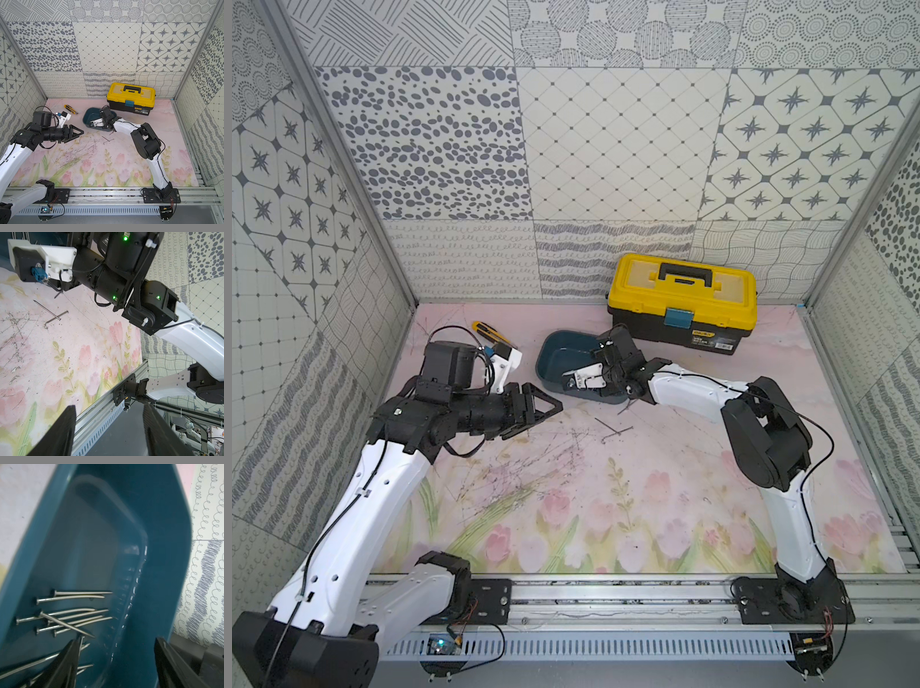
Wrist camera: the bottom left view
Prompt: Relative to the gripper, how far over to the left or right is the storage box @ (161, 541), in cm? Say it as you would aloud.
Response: Right by six centimetres.

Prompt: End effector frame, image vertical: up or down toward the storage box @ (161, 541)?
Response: Up.

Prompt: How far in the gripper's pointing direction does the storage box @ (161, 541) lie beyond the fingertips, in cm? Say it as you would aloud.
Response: Eleven centimetres.

